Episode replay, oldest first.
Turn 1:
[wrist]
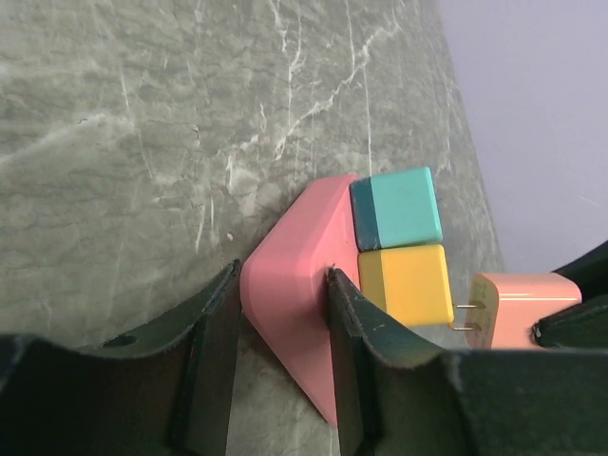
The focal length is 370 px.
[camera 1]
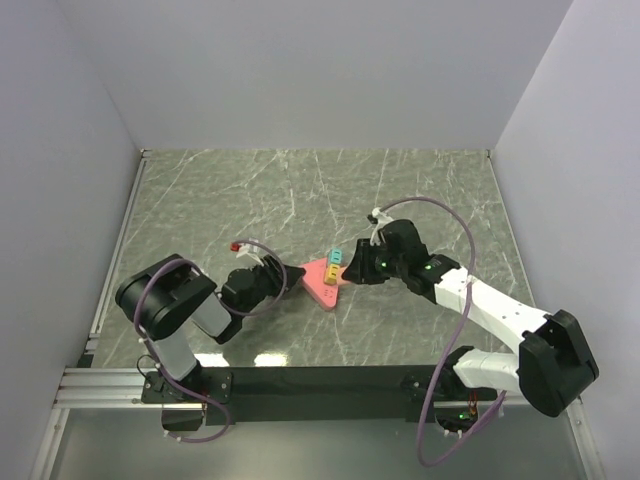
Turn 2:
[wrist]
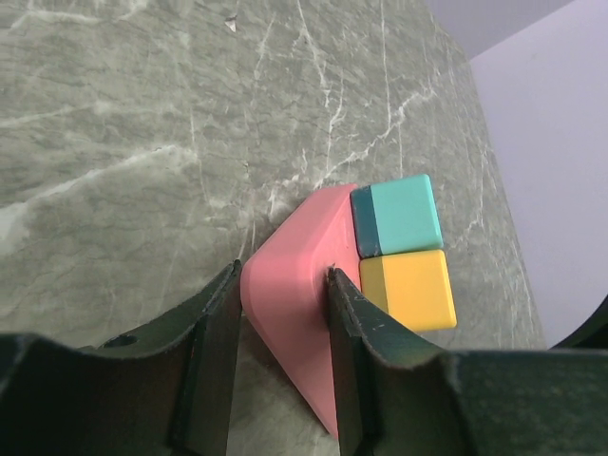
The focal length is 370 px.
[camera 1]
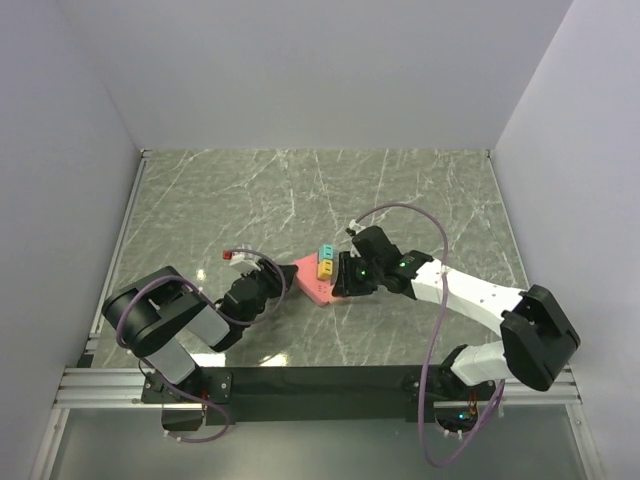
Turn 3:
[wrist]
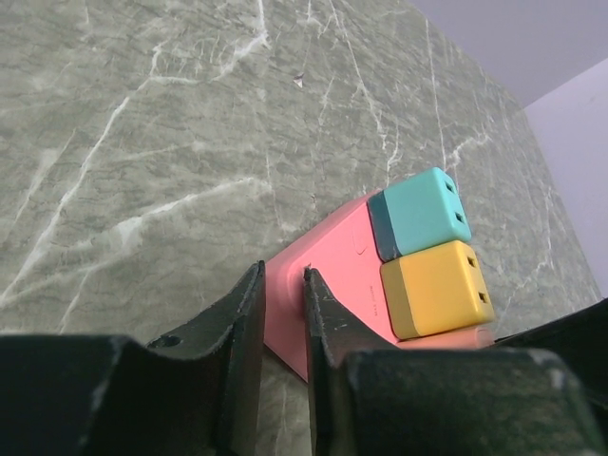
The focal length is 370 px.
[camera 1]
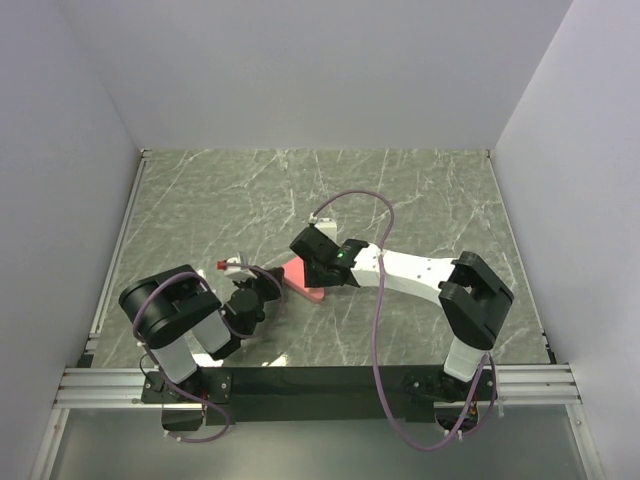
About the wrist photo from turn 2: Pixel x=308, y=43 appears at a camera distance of 31.1cm.
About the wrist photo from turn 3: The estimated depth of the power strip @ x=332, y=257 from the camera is 17.5cm.
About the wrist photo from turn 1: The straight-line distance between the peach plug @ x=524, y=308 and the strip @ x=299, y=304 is 11.3cm.
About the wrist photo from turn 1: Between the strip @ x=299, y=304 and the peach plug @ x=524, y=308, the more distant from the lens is the peach plug.
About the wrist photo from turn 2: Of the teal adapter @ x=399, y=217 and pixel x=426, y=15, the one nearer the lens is the teal adapter @ x=399, y=217.
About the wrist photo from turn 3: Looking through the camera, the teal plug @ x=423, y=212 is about 19.2cm away.
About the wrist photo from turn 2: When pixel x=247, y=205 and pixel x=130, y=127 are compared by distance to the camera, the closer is pixel x=130, y=127.
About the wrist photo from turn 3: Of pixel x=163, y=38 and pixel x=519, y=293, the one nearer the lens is pixel x=163, y=38.
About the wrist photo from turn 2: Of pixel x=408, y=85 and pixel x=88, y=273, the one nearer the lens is pixel x=88, y=273.
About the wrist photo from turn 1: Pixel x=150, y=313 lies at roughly 15.2cm from the camera.
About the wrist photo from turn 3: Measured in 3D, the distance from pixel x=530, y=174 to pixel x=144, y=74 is 60.4cm.
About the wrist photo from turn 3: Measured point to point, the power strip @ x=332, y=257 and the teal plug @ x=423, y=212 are 5.5cm apart.
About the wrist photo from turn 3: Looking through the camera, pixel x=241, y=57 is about 25.7cm away.
